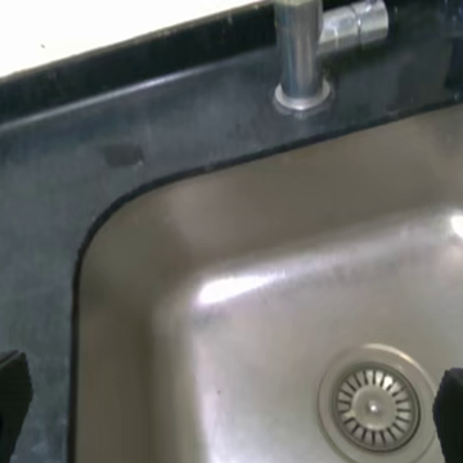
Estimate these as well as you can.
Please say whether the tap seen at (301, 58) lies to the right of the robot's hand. Yes.
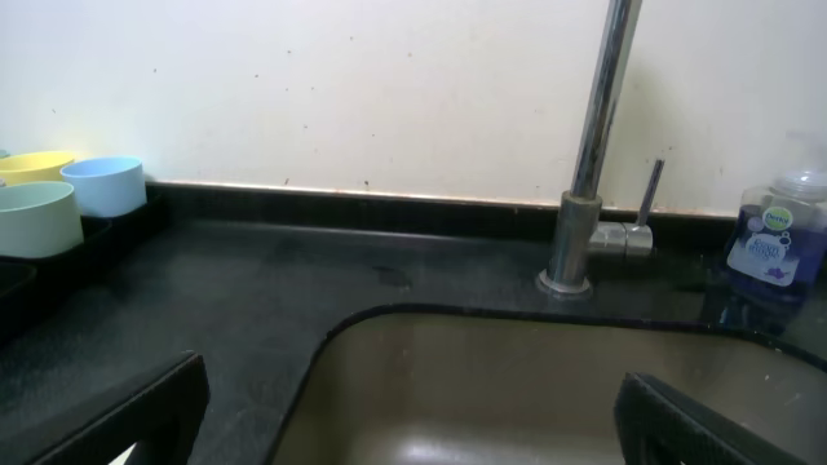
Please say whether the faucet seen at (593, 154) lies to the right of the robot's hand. Yes.
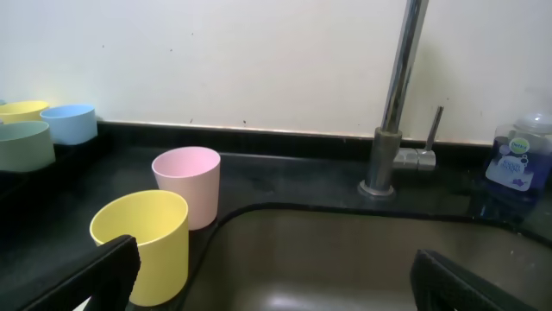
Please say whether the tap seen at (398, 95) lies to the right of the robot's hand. Yes.
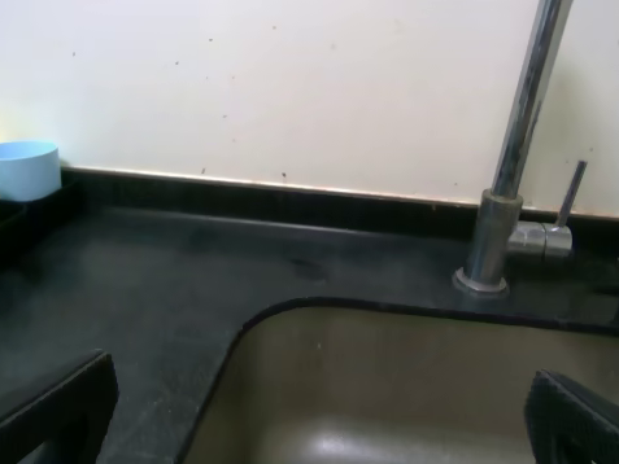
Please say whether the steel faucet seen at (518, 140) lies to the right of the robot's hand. Yes.
